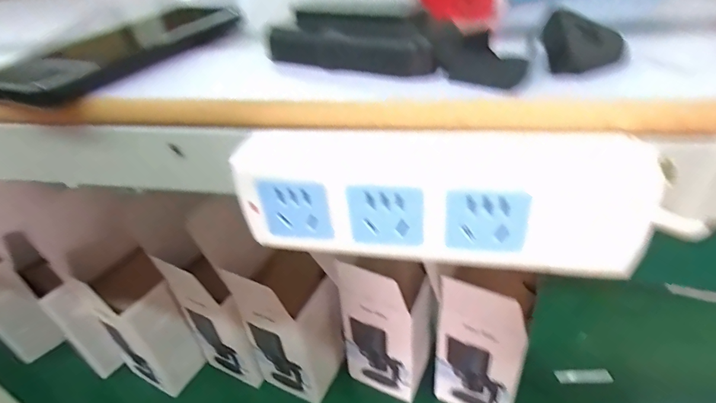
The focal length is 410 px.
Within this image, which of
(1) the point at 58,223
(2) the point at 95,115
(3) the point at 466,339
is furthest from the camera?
(1) the point at 58,223

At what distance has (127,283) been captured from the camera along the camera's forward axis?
0.694 meters

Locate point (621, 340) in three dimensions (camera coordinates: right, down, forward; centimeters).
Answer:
(65.3, 34.4, 102.1)

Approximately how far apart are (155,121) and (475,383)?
23.53 inches

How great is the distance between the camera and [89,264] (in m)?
0.762

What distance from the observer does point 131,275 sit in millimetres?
703

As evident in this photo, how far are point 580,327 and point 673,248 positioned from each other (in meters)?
0.290

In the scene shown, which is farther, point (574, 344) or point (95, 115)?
point (574, 344)

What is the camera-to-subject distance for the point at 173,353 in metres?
0.721

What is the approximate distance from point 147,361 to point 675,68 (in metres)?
0.786

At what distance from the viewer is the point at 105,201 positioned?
68.1 cm

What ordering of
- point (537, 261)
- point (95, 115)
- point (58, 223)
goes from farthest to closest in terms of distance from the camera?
point (58, 223), point (95, 115), point (537, 261)

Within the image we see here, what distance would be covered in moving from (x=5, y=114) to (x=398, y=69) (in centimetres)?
22.5

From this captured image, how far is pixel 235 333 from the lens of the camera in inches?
25.73

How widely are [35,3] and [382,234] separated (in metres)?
0.788

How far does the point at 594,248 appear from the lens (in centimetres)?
16.6

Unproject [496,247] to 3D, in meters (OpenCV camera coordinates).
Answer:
(0.059, 0.020, 0.175)

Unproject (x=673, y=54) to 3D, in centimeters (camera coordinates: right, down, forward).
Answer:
(16.4, -7.6, 21.4)

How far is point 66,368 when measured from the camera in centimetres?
86.3

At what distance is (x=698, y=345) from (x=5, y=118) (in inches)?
49.48

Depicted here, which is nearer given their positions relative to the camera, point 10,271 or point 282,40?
point 282,40

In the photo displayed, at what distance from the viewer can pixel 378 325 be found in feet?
1.994
